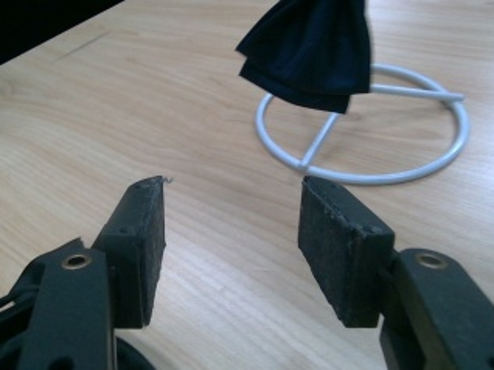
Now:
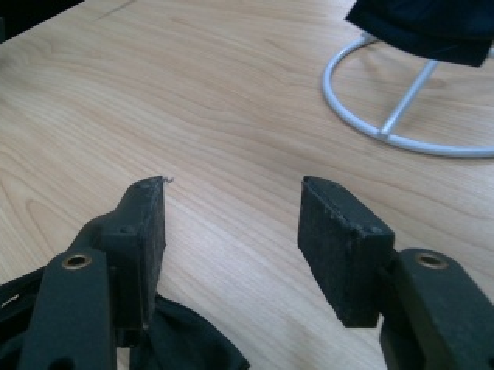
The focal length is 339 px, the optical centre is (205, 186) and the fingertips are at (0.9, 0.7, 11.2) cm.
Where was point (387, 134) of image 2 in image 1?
[307, 165]
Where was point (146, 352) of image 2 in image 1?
out of view
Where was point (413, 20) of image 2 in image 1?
[288, 79]
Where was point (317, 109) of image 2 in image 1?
[250, 143]
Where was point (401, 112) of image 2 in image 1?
[319, 144]
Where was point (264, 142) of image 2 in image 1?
[201, 176]
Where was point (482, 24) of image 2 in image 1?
[338, 82]
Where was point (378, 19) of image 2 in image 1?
[263, 76]
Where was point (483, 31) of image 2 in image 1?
[340, 88]
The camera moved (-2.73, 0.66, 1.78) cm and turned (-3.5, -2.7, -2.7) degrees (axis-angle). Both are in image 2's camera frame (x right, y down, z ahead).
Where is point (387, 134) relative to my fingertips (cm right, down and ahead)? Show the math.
Match in image 1: (307, 165)
Lens distortion: small
Corrected for the turn = (307, 165) rotated by (3.5, 2.7, 2.7) degrees = (327, 149)
Shift in x = 327 - 387 = -60 px
Pixels from centre = 327 - 205 = 122 px
Depth = (focal length * move right - pixels from centre * move ahead) / shift = (339 * (-2.73) - 122 * 1.78) / (-60) = (-925.47 - 217.16) / (-60) = -1142.63 / (-60) = 19.0 cm
Right of the camera = (x - centre x) * depth / focal length = (387 - 205) * 19.0 / 339 = 10.2 cm
Down from the camera = (y - centre y) * depth / focal length = (134 - 186) * 19.0 / 339 = -2.9 cm
From the fingertips = (right, down, depth) - fingertips = (10.2, -2.9, 19.0) - (0.9, 0.7, 11.2) = (9.3, -3.6, 7.8) cm
Between the fingers? no
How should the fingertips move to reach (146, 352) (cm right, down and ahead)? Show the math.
Match in image 1: out of view, so can't triangulate
Estimated depth: about 13.1 cm
Right of the camera = (x - centre x) * depth / focal length = (146 - 205) * 13.1 / 339 = -2.3 cm
Down from the camera = (y - centre y) * depth / focal length = (352 - 186) * 13.1 / 339 = 6.4 cm
From the fingertips = (right, down, depth) - fingertips = (-2.3, 6.4, 13.1) - (0.9, 0.7, 11.2) = (-3.2, 5.7, 1.9) cm
Between the fingers? no
